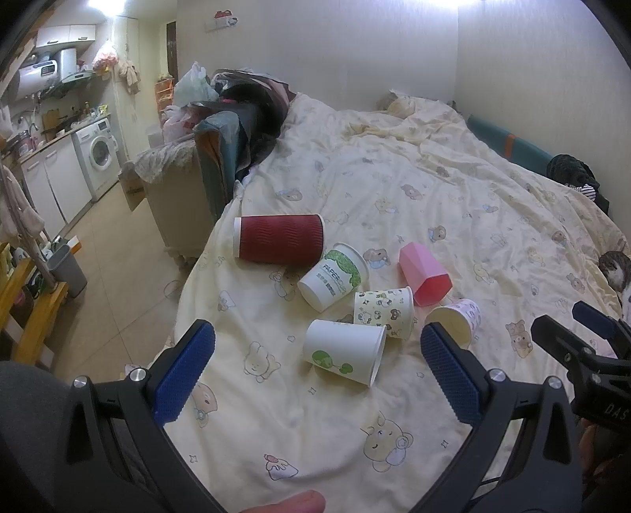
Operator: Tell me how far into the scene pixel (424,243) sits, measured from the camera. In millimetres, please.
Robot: Approx. 447 millimetres.
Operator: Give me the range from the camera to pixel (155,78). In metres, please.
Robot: Approx. 2.147 metres.
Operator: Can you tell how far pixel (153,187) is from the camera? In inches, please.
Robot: Approx. 28.6 inches.
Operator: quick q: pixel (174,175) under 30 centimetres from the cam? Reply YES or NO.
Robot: NO.
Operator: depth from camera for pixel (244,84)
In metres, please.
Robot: Approx. 0.949 metres.
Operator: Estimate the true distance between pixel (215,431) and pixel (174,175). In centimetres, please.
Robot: Approx. 78.3 centimetres.
